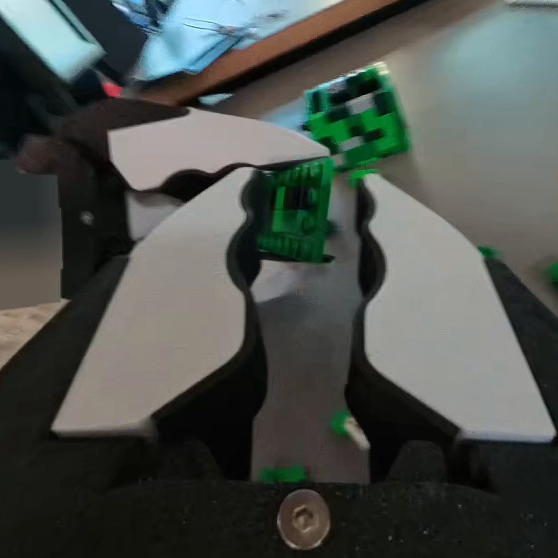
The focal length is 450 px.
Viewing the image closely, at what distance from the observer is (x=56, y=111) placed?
1.955 feet

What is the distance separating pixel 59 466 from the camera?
0.064 meters

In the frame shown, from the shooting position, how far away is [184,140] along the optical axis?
17.0 cm

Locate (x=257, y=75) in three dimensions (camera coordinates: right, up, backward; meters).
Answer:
(-0.029, 0.309, -0.629)

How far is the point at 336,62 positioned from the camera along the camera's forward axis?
0.522 metres

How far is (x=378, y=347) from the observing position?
7.6 cm

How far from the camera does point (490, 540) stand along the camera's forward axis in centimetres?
5.1

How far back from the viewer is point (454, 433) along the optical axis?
0.212 ft

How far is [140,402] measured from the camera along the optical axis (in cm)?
7.0

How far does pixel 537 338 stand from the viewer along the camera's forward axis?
0.246 ft
